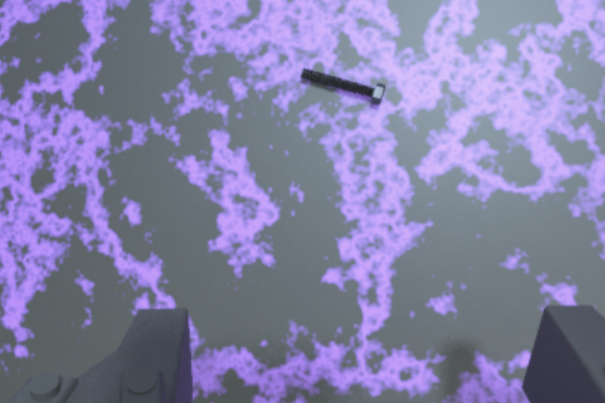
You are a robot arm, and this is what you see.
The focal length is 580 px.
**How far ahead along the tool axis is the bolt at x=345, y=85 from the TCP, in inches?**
3.7 in

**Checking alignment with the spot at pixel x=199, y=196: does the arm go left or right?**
left

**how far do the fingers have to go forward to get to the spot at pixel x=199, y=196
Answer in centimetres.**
9.1 cm

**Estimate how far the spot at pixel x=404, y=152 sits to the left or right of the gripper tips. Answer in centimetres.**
right 2.8 cm

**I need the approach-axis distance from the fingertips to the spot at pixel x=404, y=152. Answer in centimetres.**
8.4 cm

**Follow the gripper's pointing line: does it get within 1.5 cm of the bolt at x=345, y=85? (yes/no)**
no

